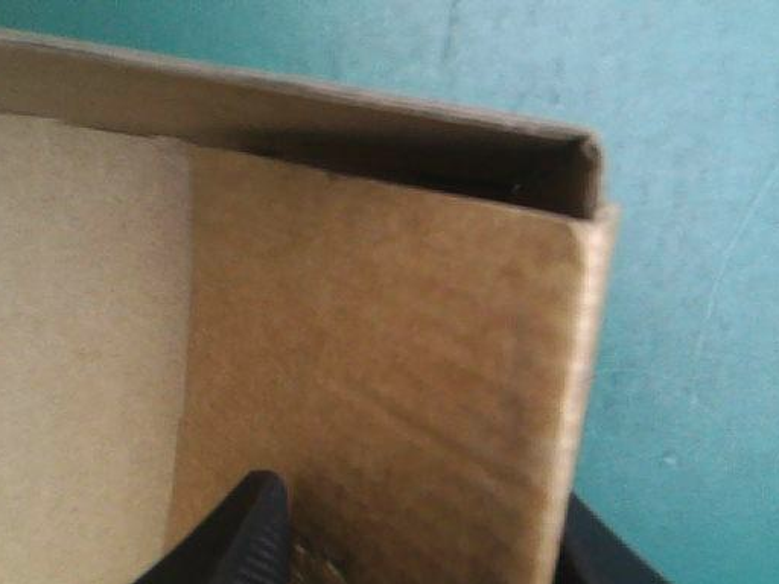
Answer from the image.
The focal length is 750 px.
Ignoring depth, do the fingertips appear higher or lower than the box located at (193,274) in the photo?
lower

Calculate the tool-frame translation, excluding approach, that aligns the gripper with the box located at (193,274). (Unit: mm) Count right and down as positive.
-49, -22

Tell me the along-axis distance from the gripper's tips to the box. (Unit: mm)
69

